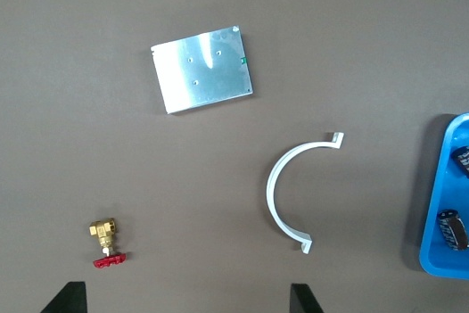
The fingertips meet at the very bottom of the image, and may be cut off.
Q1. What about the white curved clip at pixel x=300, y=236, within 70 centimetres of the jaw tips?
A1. yes

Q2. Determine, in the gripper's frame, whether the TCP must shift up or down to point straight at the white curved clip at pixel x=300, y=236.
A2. down

